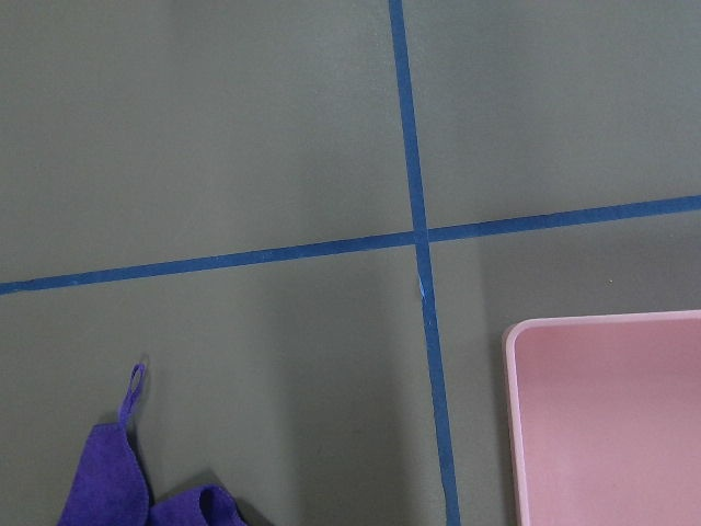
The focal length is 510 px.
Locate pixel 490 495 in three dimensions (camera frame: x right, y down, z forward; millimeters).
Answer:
(99, 167, 361)

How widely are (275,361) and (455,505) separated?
16.9 centimetres

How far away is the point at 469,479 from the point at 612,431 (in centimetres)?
10.4

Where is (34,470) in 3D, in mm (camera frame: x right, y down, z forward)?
(-269, 178, 427)

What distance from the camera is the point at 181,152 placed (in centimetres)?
41.6

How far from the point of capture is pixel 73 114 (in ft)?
1.429

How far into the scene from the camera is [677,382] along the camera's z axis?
0.337 meters

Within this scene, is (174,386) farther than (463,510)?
Yes

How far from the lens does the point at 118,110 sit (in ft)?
1.405

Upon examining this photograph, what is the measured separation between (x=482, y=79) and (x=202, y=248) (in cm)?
25.3

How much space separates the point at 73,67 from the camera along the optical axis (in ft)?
1.437

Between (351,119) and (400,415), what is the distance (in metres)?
0.228

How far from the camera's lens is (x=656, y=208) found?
13.86 inches

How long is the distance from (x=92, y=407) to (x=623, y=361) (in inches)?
16.20

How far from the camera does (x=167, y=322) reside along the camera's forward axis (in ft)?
1.350

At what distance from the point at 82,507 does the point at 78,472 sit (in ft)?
0.094

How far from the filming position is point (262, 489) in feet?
1.285

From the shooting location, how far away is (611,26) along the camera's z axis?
1.191 ft

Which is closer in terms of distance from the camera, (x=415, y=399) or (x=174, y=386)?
(x=415, y=399)

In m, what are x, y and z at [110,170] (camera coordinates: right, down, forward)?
(-0.204, -0.077, 0.427)
